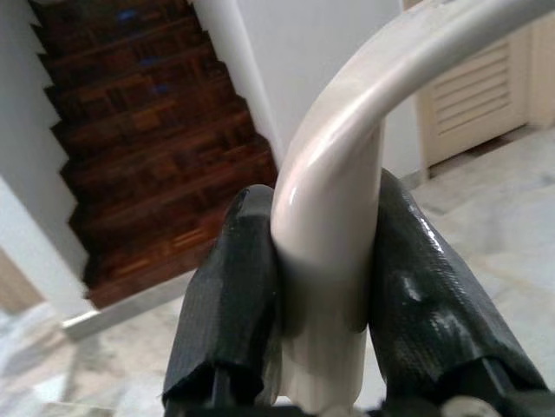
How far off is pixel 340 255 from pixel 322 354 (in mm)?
29

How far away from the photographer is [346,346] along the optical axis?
0.077 meters

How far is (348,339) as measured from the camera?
76 mm

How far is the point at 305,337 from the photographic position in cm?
7.4

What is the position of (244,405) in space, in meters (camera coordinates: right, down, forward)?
(-0.008, 0.051, 0.089)

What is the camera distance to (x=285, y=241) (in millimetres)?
64

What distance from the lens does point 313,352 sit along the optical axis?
0.077 m

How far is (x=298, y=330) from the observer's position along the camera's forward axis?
2.89 inches

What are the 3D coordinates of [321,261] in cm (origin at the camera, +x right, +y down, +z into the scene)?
(0.8, 1.0, 6.3)

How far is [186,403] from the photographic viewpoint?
0.086 m

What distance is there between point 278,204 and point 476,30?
66mm

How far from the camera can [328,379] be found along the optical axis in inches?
3.27

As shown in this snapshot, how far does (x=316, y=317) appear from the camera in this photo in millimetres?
70

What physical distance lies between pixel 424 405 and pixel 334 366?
2.9 cm

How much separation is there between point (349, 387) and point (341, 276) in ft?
0.138

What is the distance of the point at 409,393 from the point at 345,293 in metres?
0.047

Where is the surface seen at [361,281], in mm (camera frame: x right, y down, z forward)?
(16, 15, 66)
